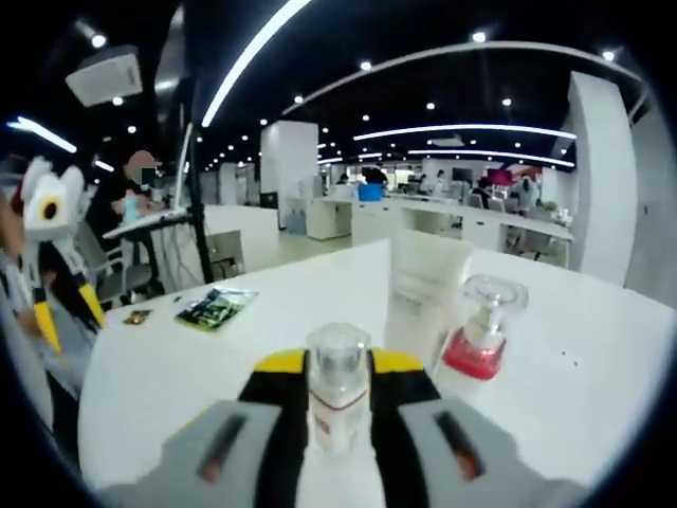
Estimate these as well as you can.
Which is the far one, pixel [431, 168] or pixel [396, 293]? Pixel [431, 168]
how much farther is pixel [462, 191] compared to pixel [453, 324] 4.56 m
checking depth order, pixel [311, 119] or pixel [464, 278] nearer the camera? Pixel [464, 278]
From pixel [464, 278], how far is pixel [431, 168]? 6.00 m
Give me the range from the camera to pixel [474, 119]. 3.41 m
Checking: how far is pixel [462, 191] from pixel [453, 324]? 5.63 m
